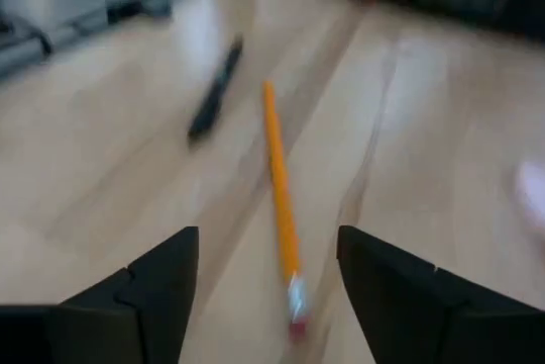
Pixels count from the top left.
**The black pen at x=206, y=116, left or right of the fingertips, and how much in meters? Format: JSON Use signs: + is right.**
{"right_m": -0.029}

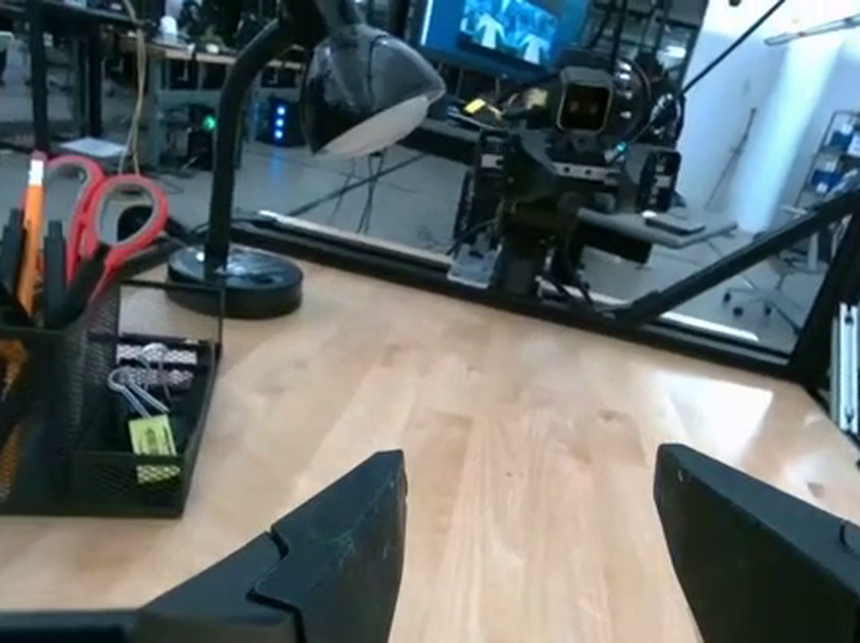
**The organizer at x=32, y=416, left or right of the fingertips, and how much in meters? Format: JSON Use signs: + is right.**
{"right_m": -0.219}

